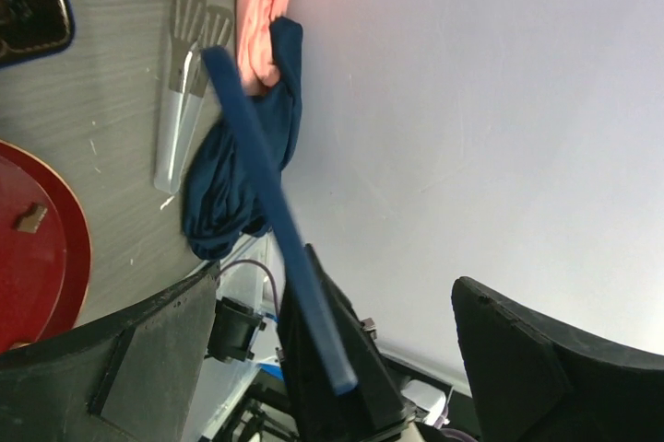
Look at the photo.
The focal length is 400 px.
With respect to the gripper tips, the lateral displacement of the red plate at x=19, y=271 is 29.8 cm to the left.
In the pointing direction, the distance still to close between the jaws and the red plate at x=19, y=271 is 12.2 cm.
